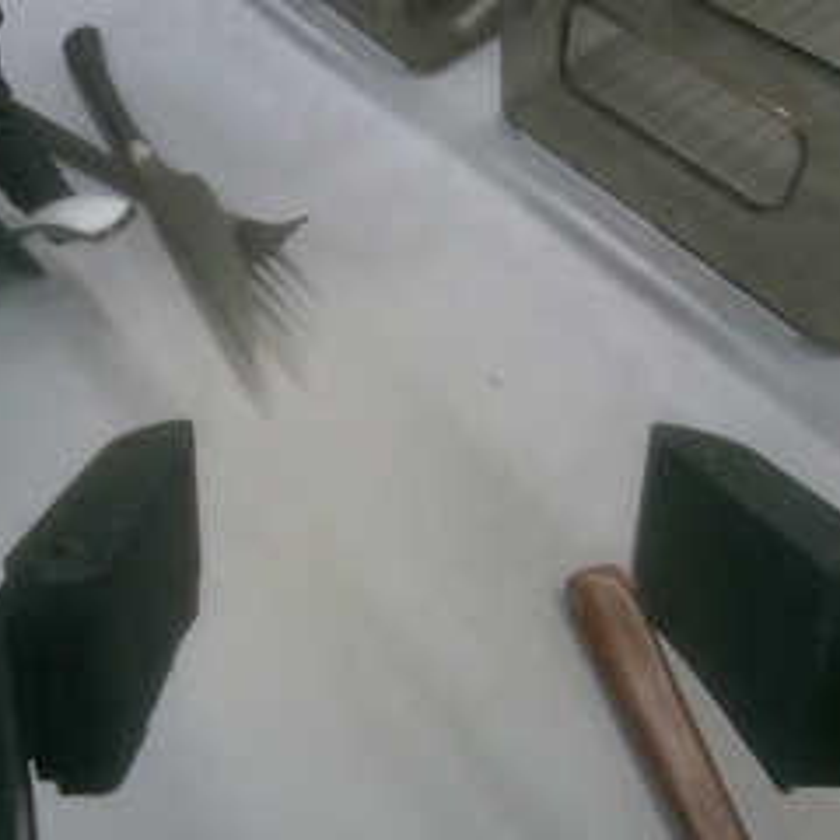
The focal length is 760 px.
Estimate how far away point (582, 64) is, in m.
0.271
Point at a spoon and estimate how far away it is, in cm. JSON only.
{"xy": [75, 218], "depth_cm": 24.8}
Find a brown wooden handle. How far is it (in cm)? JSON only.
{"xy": [652, 698], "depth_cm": 17.3}
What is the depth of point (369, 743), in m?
0.183
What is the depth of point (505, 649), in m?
0.189
